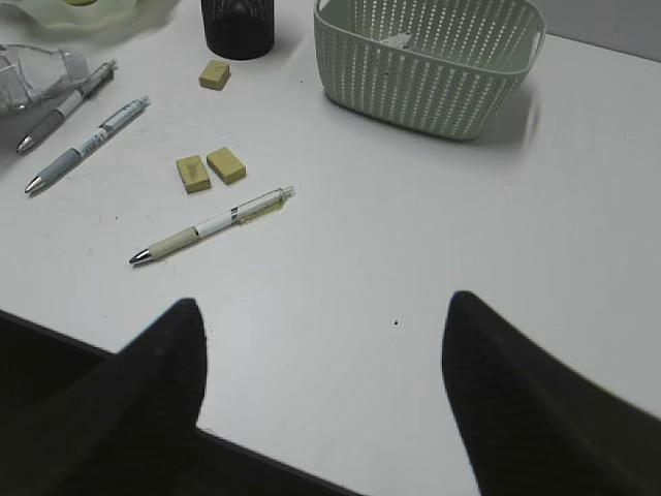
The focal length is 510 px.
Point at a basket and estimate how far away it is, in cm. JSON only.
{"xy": [428, 66], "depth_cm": 43.9}
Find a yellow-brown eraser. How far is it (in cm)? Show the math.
Pixel: (223, 162)
Endpoints: (214, 152), (239, 178)
Size in pixels = √((239 − 214)² + (178 − 152)²) = 36 px
True size ≈ 3.4 cm
Depth = focal length × true size ÷ size in pixels = 510 × 3.4 ÷ 36 = 48.2 cm
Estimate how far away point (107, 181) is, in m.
0.44
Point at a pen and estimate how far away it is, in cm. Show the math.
Pixel: (270, 202)
Endpoints: (129, 263), (294, 191)
Size in pixels = √((294 − 129)² + (263 − 191)²) = 180 px
True size ≈ 14.8 cm
Depth = focal length × true size ÷ size in pixels = 510 × 14.8 ÷ 180 = 41.9 cm
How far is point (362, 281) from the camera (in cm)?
39.8
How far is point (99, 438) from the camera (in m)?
0.07
